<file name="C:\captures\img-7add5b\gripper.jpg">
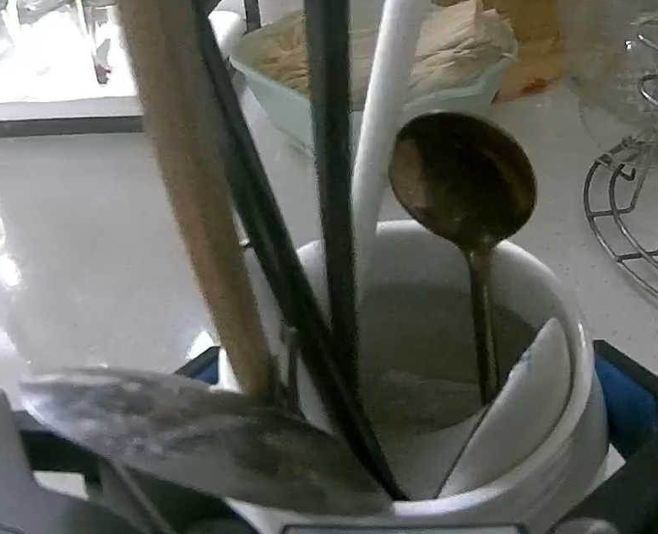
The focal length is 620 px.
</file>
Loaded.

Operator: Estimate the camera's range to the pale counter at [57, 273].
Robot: 32.0 centimeters
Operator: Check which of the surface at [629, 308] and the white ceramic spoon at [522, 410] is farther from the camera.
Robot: the surface at [629, 308]
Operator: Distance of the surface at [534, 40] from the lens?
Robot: 38.1 centimeters
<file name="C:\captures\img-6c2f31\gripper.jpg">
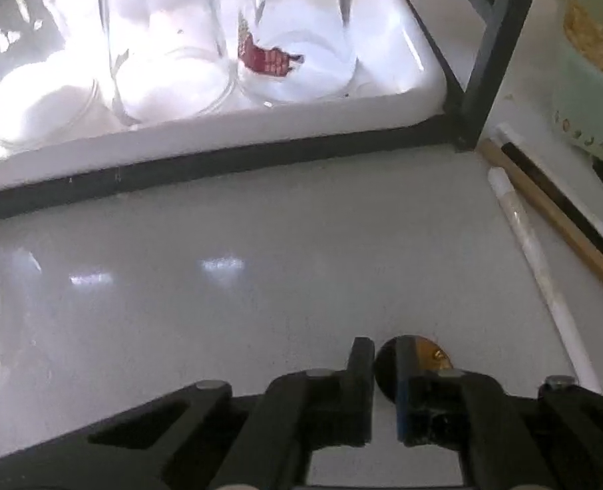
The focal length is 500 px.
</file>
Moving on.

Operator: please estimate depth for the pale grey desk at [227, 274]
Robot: 19.8 centimeters
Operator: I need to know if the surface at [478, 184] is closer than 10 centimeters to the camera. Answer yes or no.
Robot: no
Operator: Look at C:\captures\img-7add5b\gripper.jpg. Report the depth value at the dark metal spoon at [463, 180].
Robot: 10.6 centimeters
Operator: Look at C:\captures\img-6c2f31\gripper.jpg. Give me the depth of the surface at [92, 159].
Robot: 20.6 centimeters
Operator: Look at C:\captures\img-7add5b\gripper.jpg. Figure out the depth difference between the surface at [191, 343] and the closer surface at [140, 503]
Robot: 21.3 centimeters
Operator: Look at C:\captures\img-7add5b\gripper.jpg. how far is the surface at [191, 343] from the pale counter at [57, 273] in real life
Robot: 10.0 centimeters
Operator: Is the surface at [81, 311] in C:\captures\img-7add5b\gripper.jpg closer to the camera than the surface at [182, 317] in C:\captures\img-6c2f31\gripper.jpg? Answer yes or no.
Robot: no
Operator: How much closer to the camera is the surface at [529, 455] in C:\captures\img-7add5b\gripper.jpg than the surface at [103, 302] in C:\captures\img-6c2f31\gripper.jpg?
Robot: 9.6 centimeters
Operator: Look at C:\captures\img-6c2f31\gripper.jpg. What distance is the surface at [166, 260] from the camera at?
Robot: 20.2 centimeters
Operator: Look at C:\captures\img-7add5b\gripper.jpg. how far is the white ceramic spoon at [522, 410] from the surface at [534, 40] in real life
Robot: 34.9 centimeters
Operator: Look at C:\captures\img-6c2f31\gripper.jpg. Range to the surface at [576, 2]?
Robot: 20.3 centimeters
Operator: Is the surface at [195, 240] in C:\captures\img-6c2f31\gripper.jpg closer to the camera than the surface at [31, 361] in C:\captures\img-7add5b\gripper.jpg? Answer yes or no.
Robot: yes
